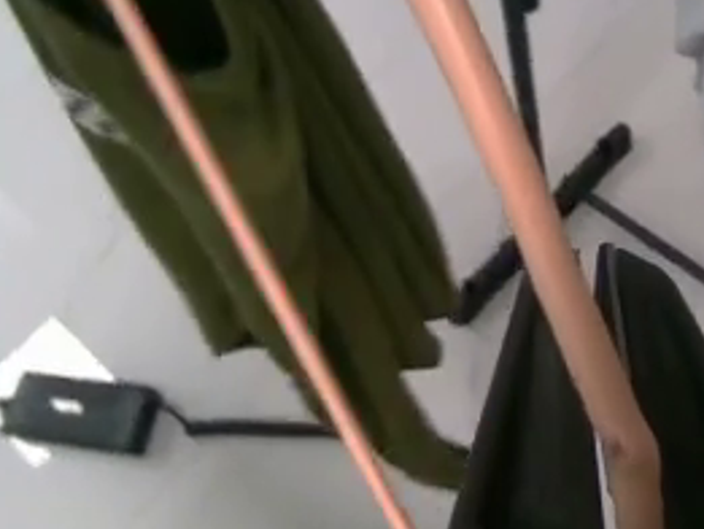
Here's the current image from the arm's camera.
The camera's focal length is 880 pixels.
the spot at 408,66 observed depth (feet): 4.9
the spot at 39,495 ↔ the spot at 408,66 distance (feet): 2.8
spatial distance the spot at 106,446 to the spot at 233,441 (feet): 0.6
measured distance the spot at 422,82 to the spot at 190,376 (feet): 2.0
distance from camera to the spot at 190,376 (feet): 4.3
the spot at 39,495 depth (from camera) (feet): 4.2
